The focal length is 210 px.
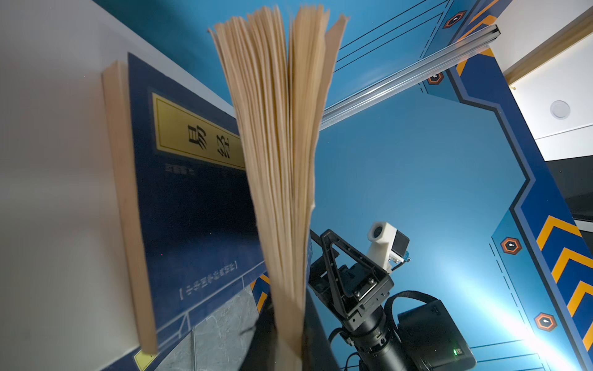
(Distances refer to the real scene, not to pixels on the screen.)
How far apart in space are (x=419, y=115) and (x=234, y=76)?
2.378 ft

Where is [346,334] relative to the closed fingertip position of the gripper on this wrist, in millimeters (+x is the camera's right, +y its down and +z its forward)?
(76, 136, 178)

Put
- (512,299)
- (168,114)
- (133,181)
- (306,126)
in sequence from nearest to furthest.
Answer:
(306,126), (133,181), (168,114), (512,299)

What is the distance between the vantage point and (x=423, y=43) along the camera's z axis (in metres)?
0.527

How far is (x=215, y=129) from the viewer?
0.517 feet

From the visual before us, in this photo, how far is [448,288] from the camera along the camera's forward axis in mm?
610

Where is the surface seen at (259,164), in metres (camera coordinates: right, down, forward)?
(-0.010, -0.006, 0.074)

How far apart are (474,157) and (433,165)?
0.104 m

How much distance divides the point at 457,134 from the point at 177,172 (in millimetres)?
756

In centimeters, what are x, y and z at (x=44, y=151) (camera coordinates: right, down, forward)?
(-9.2, -1.1, 7.8)

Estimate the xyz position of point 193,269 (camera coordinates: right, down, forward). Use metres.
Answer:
(-0.049, 0.042, 0.107)

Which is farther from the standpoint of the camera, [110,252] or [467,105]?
[467,105]

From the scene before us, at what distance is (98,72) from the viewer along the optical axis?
10.5 cm

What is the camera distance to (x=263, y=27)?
6.9 cm

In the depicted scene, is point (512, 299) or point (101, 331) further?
point (512, 299)

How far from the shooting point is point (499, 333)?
573 millimetres

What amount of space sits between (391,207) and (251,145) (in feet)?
2.244

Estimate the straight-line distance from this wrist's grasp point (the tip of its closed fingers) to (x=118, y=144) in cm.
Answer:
10.5

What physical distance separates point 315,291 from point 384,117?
0.572 meters

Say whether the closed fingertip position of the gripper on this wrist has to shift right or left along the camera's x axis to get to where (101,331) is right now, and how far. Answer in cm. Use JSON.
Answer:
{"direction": "left", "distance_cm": 6.9}

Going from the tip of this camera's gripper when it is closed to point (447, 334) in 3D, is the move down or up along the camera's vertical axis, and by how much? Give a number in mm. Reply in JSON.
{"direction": "down", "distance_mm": 111}

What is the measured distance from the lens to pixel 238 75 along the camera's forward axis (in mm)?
71

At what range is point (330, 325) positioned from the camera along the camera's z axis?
710 mm

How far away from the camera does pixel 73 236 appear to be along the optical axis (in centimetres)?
7.9

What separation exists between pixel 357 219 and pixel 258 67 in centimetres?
68.1

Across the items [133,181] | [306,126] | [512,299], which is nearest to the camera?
[306,126]

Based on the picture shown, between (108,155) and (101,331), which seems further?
(108,155)
